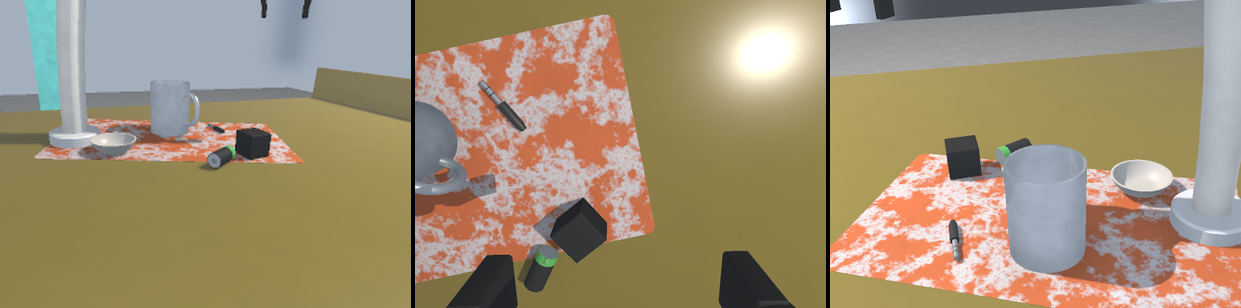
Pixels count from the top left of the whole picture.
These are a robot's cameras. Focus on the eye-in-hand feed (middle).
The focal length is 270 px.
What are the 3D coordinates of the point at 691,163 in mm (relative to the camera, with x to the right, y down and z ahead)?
(85, 11, 330)

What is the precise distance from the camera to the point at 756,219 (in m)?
0.35

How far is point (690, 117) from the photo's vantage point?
1.040 ft

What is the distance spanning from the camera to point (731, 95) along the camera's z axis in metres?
0.31

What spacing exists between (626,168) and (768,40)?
212mm

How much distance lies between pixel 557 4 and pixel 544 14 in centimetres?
1.7

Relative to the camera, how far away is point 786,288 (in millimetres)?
379

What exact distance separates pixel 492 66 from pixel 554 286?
0.28 metres

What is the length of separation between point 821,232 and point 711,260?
0.490ft

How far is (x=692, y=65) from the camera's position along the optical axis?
0.30 meters

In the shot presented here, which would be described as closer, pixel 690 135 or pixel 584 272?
pixel 690 135

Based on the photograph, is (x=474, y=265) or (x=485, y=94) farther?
(x=474, y=265)

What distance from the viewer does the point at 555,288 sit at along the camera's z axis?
0.36m

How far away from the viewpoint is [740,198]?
344mm

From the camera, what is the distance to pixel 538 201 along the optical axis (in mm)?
332

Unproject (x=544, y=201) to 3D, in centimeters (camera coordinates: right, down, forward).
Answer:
(-9.2, 5.8, 33.3)

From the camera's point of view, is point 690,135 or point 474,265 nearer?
point 690,135

